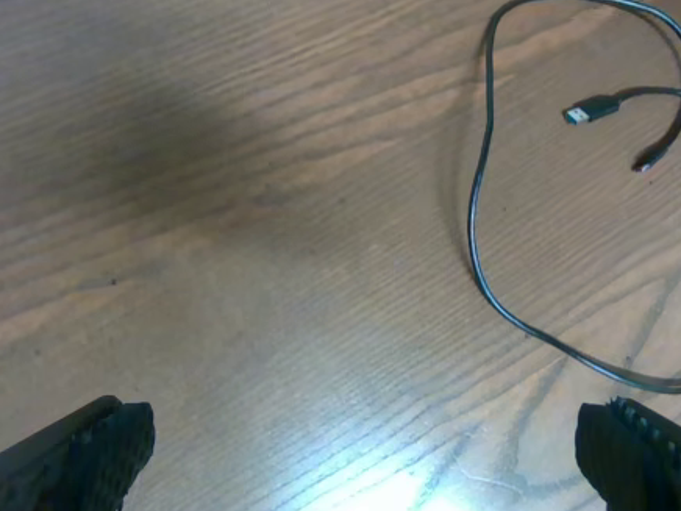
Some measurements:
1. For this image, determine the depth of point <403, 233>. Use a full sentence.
Looking through the camera, point <403, 233> is about 32.7 cm away.
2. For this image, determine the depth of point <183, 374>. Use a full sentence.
Looking through the camera, point <183, 374> is about 29.6 cm away.
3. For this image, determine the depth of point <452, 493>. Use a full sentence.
Looking through the camera, point <452, 493> is about 30.1 cm away.
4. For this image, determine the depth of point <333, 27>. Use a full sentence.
Looking through the camera, point <333, 27> is about 34.9 cm away.
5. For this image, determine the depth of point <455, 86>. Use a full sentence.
Looking through the camera, point <455, 86> is about 35.2 cm away.
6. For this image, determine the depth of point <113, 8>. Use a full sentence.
Looking through the camera, point <113, 8> is about 33.2 cm away.
